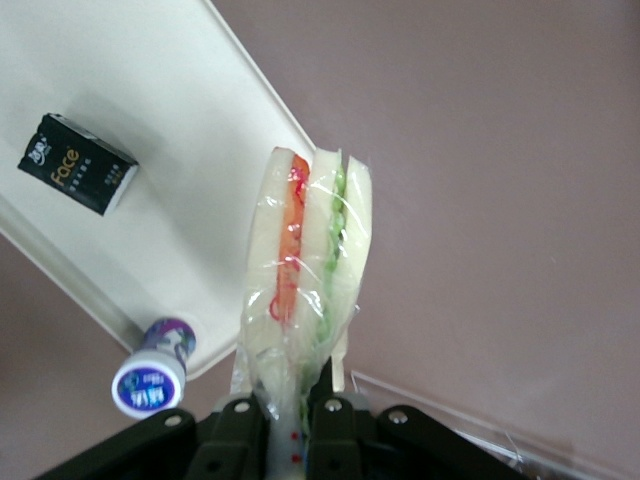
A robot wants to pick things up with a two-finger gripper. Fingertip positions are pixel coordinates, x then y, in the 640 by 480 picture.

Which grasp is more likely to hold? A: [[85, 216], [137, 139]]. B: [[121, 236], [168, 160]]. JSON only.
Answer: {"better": "A", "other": "misses"}

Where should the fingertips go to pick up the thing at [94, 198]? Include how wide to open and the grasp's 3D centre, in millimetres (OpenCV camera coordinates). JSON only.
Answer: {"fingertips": [[66, 199], [107, 127]], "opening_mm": 75, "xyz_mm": [-207, -67, 333]}

